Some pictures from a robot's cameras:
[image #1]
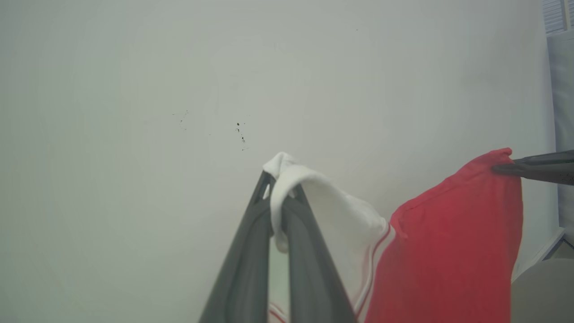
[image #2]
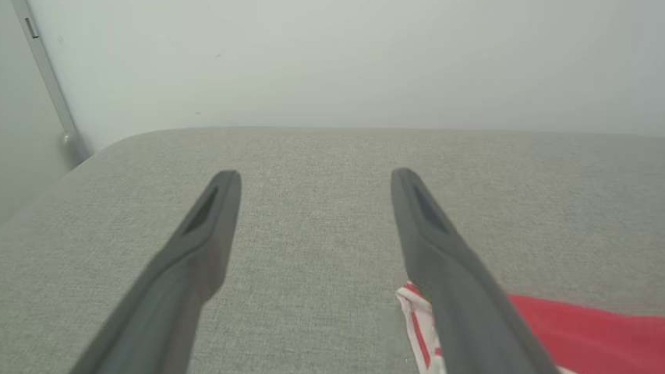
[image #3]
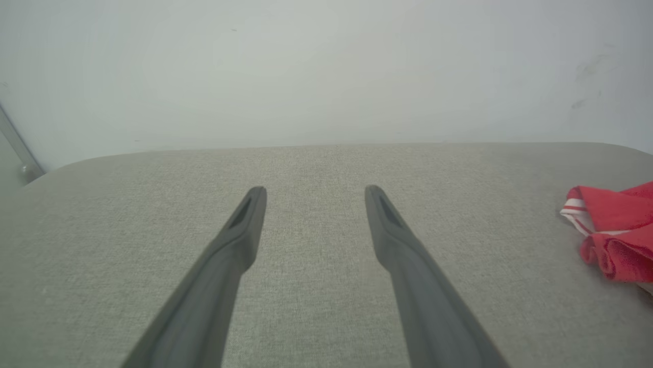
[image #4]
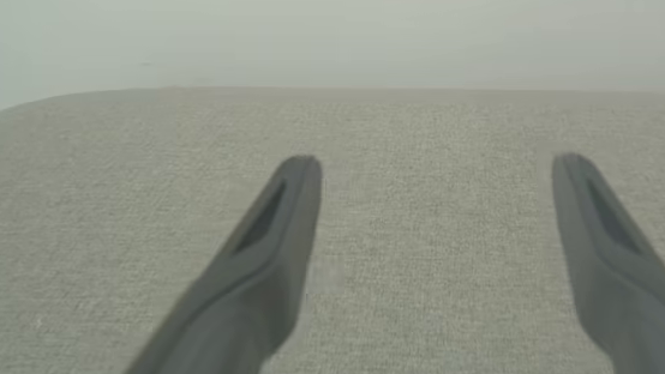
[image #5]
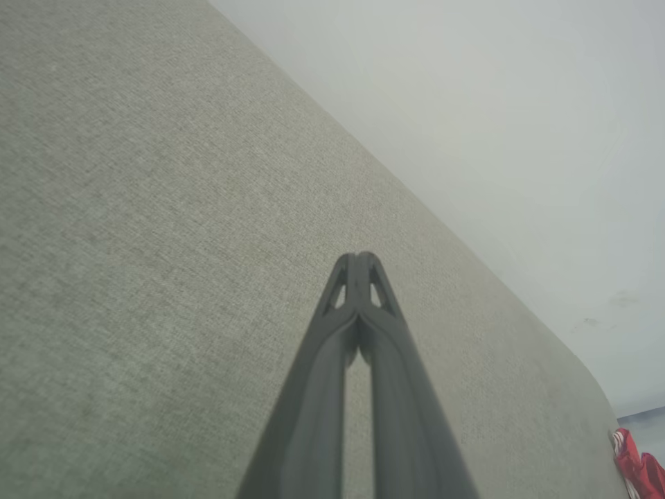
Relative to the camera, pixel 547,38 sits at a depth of 46 cm.
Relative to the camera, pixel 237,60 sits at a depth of 32 cm.
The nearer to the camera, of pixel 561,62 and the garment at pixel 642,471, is the garment at pixel 642,471.
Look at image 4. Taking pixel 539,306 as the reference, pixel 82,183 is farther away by 13 cm.
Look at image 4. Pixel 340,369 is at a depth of 24 cm.
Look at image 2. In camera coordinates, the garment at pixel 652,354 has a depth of 21 cm.
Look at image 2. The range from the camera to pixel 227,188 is 10 cm.
